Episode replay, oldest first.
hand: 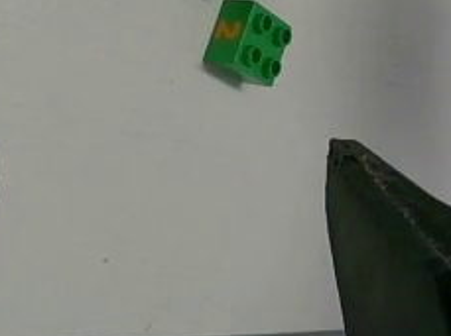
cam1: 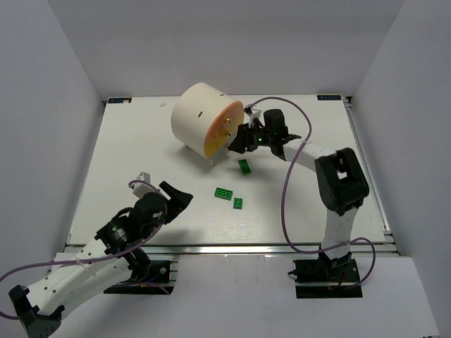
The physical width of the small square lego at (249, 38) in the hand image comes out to 37 mm.
